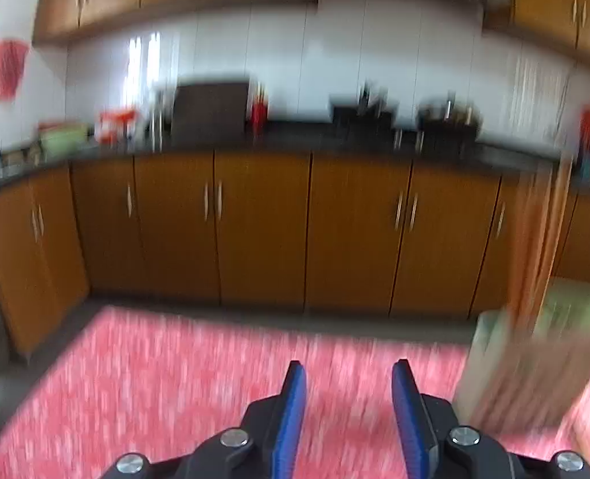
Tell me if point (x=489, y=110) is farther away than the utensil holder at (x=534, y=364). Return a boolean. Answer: True
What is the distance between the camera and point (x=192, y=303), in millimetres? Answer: 1641 millimetres
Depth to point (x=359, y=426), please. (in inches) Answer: 11.8 inches
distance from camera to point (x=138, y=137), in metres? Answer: 1.799 metres
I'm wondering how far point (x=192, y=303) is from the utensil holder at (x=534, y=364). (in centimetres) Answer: 159.2 centimetres
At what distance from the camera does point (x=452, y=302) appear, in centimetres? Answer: 146.0 centimetres
